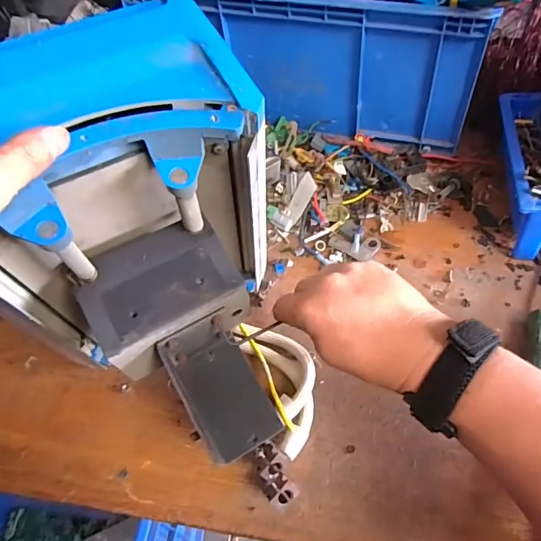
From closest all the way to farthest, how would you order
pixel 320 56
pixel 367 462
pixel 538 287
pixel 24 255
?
1. pixel 24 255
2. pixel 367 462
3. pixel 538 287
4. pixel 320 56

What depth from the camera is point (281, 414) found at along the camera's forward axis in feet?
1.26

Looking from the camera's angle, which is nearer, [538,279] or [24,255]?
[24,255]

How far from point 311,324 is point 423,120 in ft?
1.37

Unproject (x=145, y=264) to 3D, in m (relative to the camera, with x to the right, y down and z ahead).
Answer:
(-0.089, -0.004, 0.329)

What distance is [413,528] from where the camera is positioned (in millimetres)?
344

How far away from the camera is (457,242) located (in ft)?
1.67

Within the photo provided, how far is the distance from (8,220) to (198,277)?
0.385 feet

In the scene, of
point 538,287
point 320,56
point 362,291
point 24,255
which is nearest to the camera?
point 362,291

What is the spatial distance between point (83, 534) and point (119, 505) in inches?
25.92

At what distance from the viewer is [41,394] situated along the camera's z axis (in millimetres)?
451

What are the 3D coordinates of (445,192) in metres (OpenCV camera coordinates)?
(0.217, -0.096, 0.527)

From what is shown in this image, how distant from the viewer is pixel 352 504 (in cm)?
36.1

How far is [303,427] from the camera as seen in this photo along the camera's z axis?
391 mm

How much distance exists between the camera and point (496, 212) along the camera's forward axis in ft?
1.74

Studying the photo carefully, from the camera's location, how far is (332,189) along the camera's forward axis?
1.818 ft

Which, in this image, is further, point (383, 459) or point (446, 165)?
point (446, 165)

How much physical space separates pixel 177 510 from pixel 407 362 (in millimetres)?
251

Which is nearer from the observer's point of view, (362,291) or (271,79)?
(362,291)

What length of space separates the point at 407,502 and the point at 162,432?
0.23 m

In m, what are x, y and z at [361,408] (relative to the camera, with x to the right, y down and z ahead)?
(0.088, 0.132, 0.410)

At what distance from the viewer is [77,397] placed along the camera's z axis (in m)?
0.45

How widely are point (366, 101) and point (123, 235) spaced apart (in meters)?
0.40
